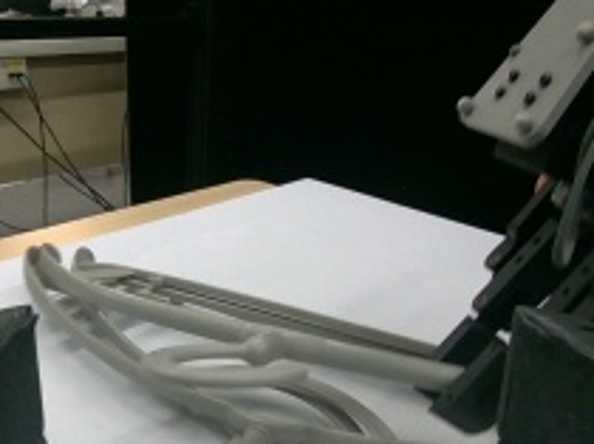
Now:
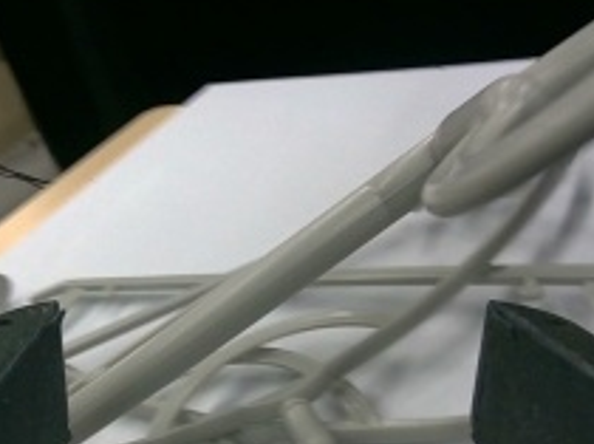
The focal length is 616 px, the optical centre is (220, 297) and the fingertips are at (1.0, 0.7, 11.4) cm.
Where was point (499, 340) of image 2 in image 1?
[530, 347]
